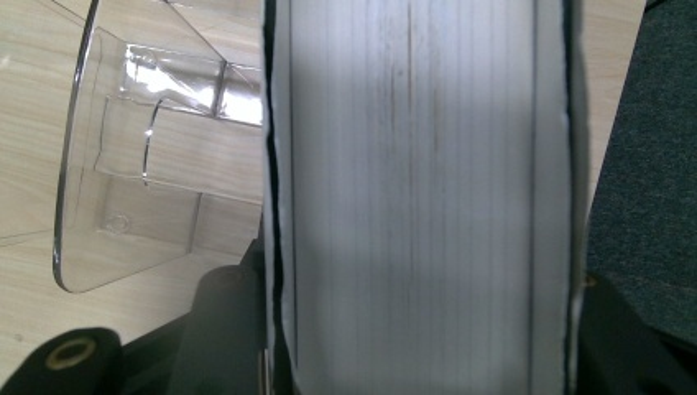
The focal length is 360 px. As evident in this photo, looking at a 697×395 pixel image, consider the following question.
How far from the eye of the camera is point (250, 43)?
25.9 centimetres

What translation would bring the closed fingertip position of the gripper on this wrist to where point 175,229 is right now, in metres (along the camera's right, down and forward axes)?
(-0.138, 0.018, 0.154)

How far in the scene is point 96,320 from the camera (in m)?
0.27

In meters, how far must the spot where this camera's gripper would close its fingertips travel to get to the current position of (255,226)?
0.17

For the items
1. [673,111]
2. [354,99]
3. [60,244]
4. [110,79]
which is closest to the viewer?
[354,99]

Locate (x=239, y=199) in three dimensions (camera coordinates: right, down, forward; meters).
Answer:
(-0.080, 0.002, 0.264)

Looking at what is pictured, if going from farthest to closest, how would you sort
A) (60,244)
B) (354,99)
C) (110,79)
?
1. (110,79)
2. (60,244)
3. (354,99)

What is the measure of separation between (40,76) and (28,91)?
14mm

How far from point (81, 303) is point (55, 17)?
0.708 ft

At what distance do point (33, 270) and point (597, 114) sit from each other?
0.44 m

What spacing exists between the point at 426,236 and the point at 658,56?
4.246 feet

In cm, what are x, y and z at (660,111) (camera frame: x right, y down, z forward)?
(85.4, -23.5, 97.1)

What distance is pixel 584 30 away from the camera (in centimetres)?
25.4

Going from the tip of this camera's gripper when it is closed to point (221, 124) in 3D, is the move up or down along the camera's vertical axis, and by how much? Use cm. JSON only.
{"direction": "up", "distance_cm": 6.0}

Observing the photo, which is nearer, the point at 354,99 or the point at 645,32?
the point at 354,99

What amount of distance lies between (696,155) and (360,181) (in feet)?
4.33

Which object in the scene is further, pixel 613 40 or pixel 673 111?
pixel 673 111

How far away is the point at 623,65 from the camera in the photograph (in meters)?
0.26

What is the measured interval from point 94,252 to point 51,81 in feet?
0.54

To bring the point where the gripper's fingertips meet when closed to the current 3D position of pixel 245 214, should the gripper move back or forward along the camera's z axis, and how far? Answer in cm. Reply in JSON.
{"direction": "forward", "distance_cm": 15.2}

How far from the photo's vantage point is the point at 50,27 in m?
0.26

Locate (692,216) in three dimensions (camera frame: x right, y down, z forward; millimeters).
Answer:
(949, 53, 978)

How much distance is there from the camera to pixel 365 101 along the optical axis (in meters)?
0.06

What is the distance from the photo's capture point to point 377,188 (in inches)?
2.37

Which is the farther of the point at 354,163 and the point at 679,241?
the point at 679,241

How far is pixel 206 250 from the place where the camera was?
266mm

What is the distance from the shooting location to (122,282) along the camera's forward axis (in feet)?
0.89
